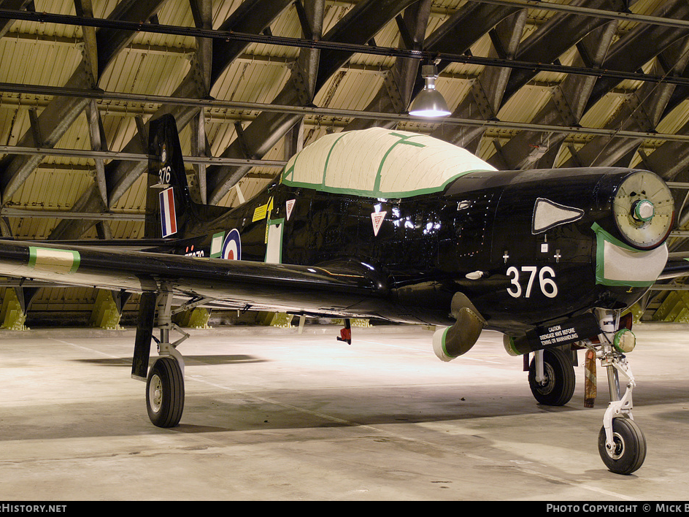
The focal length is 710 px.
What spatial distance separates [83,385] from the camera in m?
8.29

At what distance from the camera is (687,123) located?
18423mm

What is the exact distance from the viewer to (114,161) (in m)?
15.0

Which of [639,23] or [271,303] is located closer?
[271,303]

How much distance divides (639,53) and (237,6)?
847 centimetres

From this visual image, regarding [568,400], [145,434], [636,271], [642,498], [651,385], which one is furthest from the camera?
[651,385]

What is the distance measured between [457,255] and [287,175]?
253 cm

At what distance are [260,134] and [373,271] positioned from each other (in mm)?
8686

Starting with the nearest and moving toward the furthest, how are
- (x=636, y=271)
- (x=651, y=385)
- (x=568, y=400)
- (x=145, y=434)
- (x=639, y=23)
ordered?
1. (x=636, y=271)
2. (x=145, y=434)
3. (x=568, y=400)
4. (x=651, y=385)
5. (x=639, y=23)

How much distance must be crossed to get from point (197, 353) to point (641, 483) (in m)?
9.24

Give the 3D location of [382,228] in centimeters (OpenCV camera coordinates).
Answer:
(34, -27, 639)

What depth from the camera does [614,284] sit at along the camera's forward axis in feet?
15.3

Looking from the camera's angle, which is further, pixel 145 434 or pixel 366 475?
pixel 145 434

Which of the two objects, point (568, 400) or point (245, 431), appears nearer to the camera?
point (245, 431)

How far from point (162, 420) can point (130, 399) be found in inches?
66.4

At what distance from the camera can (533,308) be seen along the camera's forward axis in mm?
5113

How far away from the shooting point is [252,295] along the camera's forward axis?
19.9ft

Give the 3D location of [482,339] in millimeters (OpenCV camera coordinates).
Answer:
(3282, 1913, 16883)

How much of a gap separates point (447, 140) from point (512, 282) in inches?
424

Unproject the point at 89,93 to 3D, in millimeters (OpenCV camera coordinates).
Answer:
(-4282, -2763, 12030)

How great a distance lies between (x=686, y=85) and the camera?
1524 centimetres

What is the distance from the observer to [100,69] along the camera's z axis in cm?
1227

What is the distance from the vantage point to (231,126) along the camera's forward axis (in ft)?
51.9
